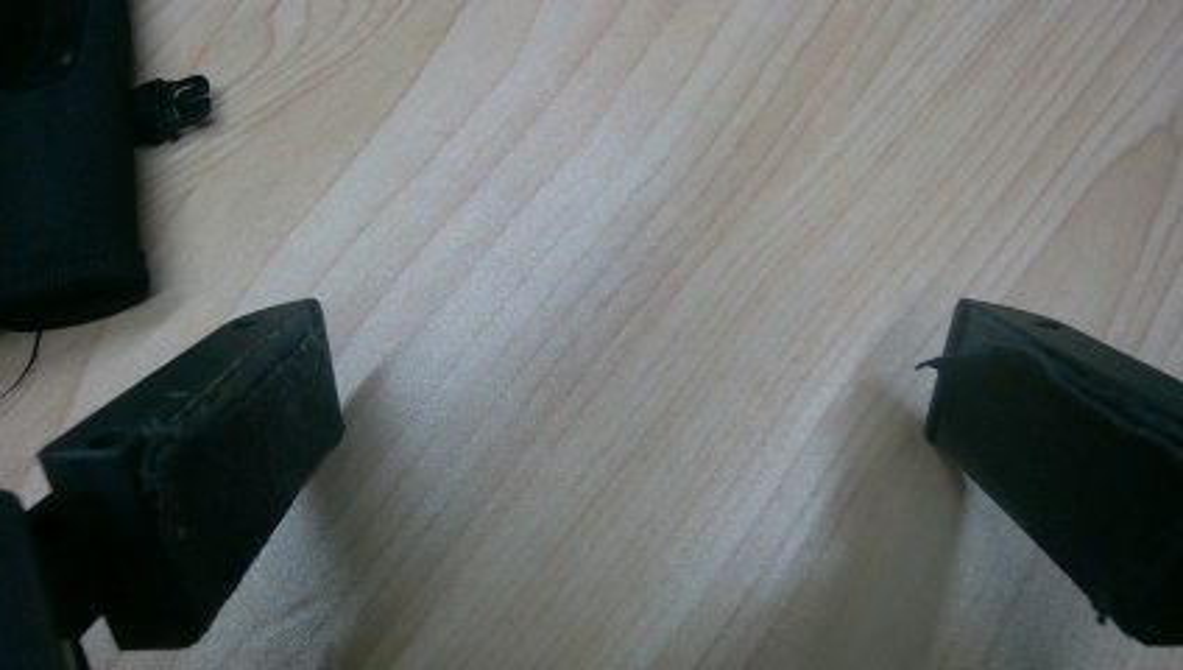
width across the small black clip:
13 mm
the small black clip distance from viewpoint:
115 mm
